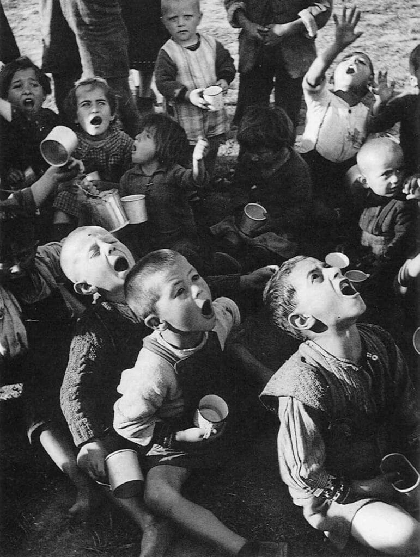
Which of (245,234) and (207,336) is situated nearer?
(207,336)

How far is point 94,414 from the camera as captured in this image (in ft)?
6.04

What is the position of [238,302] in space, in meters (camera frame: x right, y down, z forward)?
(0.10, 0.08, 2.27)

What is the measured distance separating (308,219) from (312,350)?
0.87 meters

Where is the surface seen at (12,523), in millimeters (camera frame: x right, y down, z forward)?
(-549, 680, 1802)

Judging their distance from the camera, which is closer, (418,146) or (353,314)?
(353,314)

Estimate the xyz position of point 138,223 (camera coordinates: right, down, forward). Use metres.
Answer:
(-0.25, -0.19, 2.26)

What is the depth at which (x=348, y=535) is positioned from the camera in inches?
65.9

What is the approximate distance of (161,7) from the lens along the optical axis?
2410 mm

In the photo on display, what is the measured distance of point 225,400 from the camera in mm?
1917

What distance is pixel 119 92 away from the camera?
2502mm

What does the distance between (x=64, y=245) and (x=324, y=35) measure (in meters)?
1.28

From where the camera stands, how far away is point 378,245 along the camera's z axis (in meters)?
2.33

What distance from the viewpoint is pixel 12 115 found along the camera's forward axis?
91.5 inches

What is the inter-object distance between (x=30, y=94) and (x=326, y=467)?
5.37 feet

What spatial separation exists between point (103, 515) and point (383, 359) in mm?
884

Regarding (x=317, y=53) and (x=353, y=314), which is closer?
(x=353, y=314)

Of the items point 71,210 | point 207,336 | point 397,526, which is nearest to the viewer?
point 397,526

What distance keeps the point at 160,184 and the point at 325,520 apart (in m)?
1.26

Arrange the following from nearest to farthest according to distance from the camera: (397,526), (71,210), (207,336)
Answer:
(397,526) < (207,336) < (71,210)

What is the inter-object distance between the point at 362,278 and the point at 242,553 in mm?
981

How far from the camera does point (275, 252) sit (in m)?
2.38

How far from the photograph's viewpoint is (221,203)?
256 cm
